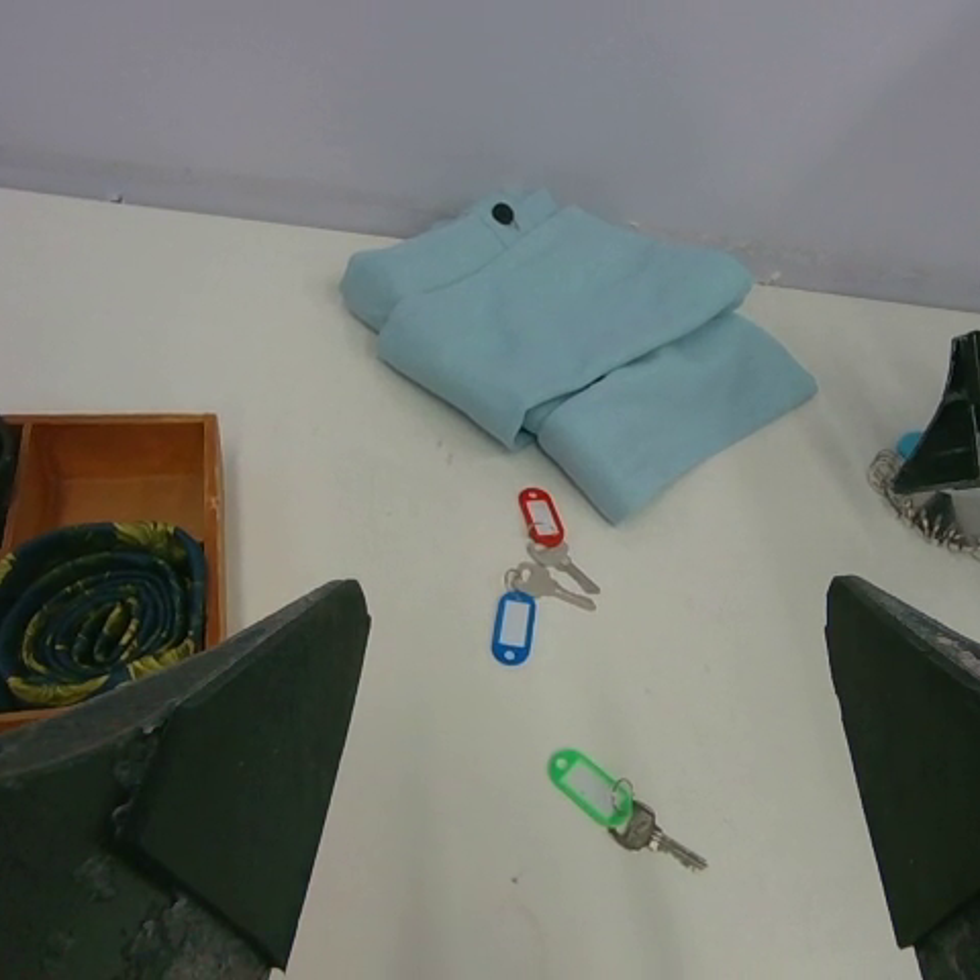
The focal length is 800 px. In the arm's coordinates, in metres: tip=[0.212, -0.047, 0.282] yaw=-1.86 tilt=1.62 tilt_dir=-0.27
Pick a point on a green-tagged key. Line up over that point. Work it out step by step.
Green-tagged key: pixel (603, 797)
Spot straight below the gripper: (438, 948)
Offset right in the picture ≈ 0.074 m
Offset up in the picture ≈ 0.074 m
Picture right, in the arm's axes = (cos(yaw), sin(yaw)) = (cos(-1.86), sin(-1.86)) = (-0.285, -0.958)
Picture up, in the arm's axes = (-sin(yaw), cos(yaw)) = (0.958, -0.285)
Move = offset right · picture right + offset up · picture up = 0.074 · (-0.285, -0.958) + 0.074 · (0.958, -0.285) = (0.050, -0.092) m
Goal = tip + move = (0.212, -0.047) + (0.050, -0.092) = (0.262, -0.139) m
Length of the move = √(0.050² + (-0.092)²) = 0.105 m
Lined up before moving (within 0.02 m)? 0.105 ≥ 0.02, so no
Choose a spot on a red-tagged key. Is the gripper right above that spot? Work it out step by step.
Red-tagged key: pixel (535, 501)
Spot straight below the gripper: (438, 948)
Offset right in the picture ≈ 0.028 m
Offset up in the picture ≈ 0.264 m
Picture right, in the arm's axes = (cos(yaw), sin(yaw)) = (cos(-1.86), sin(-1.86)) = (-0.285, -0.958)
Picture up, in the arm's axes = (-sin(yaw), cos(yaw)) = (0.958, -0.285)
Move = offset right · picture right + offset up · picture up = 0.028 · (-0.285, -0.958) + 0.264 · (0.958, -0.285) = (0.245, -0.102) m
Goal = tip + move = (0.212, -0.047) + (0.245, -0.102) = (0.457, -0.149) m
Length of the move = √(0.245² + (-0.102)²) = 0.265 m
Lined up (within 0.02 m)? 0.265 ≥ 0.02, so no
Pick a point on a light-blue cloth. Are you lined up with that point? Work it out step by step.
Light-blue cloth: pixel (584, 335)
Spot straight below the gripper: (438, 948)
Offset right in the picture ≈ 0.047 m
Offset up in the picture ≈ 0.384 m
Picture right, in the arm's axes = (cos(yaw), sin(yaw)) = (cos(-1.86), sin(-1.86)) = (-0.285, -0.958)
Picture up, in the arm's axes = (-sin(yaw), cos(yaw)) = (0.958, -0.285)
Move = offset right · picture right + offset up · picture up = 0.047 · (-0.285, -0.958) + 0.384 · (0.958, -0.285) = (0.354, -0.154) m
Goal = tip + move = (0.212, -0.047) + (0.354, -0.154) = (0.566, -0.201) m
Length of the move = √(0.354² + (-0.154)²) = 0.386 m
Lined up (within 0.02 m)? 0.386 ≥ 0.02, so no
